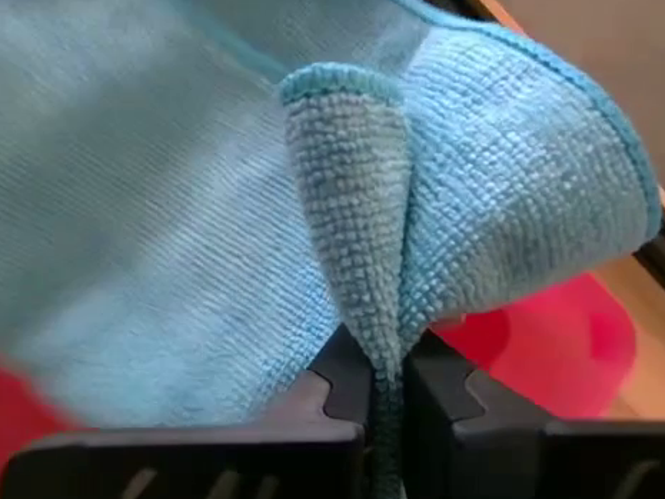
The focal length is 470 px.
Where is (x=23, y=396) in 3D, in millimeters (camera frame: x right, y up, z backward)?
(-132, -63, -196)

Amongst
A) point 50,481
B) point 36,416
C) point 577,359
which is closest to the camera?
point 50,481

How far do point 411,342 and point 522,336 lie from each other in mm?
177

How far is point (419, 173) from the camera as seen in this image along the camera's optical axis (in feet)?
0.307

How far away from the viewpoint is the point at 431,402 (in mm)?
66

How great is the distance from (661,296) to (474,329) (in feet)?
0.386

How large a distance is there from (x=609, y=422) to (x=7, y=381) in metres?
0.229

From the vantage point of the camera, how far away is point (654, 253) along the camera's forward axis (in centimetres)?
24.9

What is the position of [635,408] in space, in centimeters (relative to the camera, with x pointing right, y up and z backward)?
(16.5, -8.7, -25.0)

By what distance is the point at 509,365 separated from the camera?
0.235 metres

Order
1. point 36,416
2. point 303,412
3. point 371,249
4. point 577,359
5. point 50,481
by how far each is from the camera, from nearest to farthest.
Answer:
point 50,481, point 303,412, point 371,249, point 36,416, point 577,359

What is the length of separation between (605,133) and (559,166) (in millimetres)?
11

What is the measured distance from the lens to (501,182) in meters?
0.088

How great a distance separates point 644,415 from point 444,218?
0.240 metres

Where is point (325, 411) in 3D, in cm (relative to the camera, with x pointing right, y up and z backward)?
(-0.1, -2.2, -6.2)

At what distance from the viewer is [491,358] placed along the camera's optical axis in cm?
23.4

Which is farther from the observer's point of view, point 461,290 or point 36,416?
point 36,416

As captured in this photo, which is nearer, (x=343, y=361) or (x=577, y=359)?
(x=343, y=361)

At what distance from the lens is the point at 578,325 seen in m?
0.237

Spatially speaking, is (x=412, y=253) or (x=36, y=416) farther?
(x=36, y=416)

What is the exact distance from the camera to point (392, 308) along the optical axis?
8.5 centimetres

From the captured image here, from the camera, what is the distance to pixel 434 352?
8.2 centimetres

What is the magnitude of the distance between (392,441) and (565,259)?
4.9 cm
